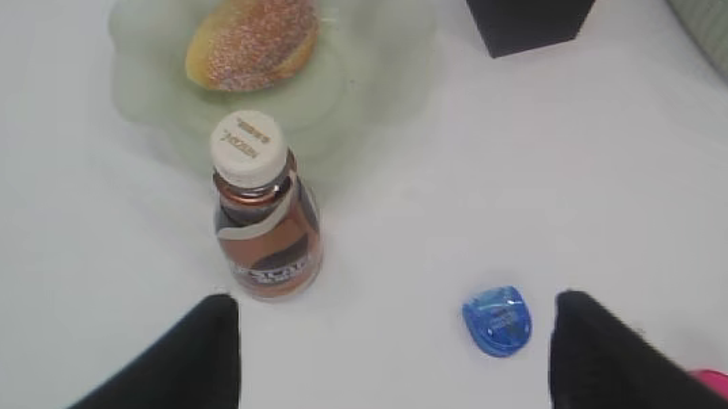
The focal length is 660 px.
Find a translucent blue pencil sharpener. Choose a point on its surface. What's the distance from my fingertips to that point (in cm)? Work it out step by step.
Where the fingertips would meet: pixel (396, 339), depth ≈ 12.0 cm
Translucent blue pencil sharpener: pixel (498, 321), depth ≈ 40.2 cm
Forward = object depth − fingertip depth = 40.2 − 12.0 = 28.2 cm
Right of the fingertips ≈ 6.7 cm
Down from the fingertips ≈ 6.3 cm
Straight-line distance = √(forward² + right² + down²) = √(28.2² + 6.7² + 6.3²) = 29.7 cm
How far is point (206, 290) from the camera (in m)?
0.422
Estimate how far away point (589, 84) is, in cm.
50.4
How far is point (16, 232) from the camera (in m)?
0.433
